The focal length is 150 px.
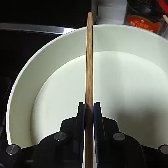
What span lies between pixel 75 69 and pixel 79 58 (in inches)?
1.00

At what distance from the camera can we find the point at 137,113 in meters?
0.226

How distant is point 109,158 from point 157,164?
0.026 metres

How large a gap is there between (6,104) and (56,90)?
0.103m

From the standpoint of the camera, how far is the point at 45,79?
0.254 meters

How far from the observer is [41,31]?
36.1 centimetres

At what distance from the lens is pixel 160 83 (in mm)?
249

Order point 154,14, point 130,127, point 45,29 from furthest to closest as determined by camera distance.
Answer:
point 45,29
point 154,14
point 130,127

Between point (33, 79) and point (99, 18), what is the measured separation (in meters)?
0.255

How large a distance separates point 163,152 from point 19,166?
0.231 ft

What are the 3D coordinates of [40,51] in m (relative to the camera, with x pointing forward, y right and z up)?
(0.218, -0.065, 0.047)

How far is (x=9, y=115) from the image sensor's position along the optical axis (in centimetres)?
17.0

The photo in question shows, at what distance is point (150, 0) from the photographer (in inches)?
8.70

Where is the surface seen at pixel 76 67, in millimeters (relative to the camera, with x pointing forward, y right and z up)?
(270, -12, 30)

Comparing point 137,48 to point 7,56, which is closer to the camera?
point 137,48

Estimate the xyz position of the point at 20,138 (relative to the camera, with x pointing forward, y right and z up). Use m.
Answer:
(0.182, -0.082, -0.073)

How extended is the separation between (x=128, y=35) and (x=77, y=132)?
21.6 centimetres

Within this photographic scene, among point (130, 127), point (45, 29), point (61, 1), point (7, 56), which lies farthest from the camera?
point (45, 29)

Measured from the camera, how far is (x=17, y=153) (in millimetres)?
66

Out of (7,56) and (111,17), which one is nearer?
(7,56)

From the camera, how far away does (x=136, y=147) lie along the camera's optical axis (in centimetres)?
7.0

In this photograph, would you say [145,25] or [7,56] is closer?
[145,25]

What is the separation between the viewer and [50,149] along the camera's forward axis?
7.0cm
